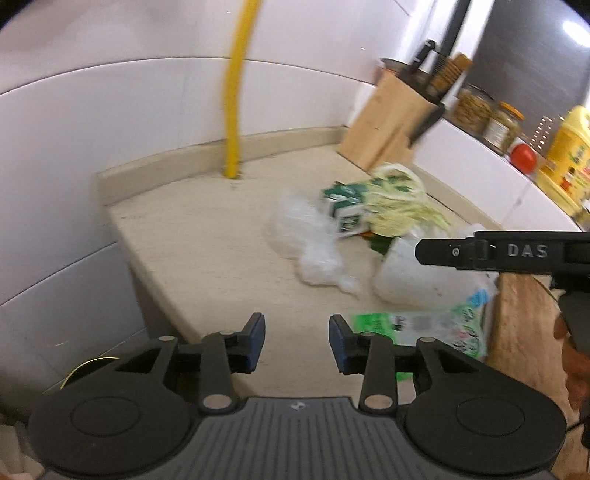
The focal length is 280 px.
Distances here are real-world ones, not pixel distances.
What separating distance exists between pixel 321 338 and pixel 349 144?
1.467 ft

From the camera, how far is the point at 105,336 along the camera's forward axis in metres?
0.406

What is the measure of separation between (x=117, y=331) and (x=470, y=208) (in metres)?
0.770

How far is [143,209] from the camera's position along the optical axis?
289 mm

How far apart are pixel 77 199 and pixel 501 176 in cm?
73.7

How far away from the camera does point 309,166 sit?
48.2 centimetres

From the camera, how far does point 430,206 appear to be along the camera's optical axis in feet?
1.068

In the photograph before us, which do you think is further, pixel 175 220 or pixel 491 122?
pixel 491 122

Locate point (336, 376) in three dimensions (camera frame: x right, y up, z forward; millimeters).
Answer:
(33, -100, 210)

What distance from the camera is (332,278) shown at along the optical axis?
261 mm

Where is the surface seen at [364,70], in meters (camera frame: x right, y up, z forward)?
(0.161, 0.434, 0.532)

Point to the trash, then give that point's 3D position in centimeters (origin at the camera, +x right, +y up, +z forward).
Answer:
[367,225], at (9.0, 3.7, 33.8)

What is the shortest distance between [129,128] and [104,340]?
1.252 ft

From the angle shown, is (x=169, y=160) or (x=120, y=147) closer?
(x=120, y=147)

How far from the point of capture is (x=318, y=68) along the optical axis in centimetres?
42.7

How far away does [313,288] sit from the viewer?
275 millimetres

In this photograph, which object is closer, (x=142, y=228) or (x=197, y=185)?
(x=142, y=228)

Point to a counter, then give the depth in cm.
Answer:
[192,235], 28.1 cm

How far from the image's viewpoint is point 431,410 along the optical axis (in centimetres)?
5.2
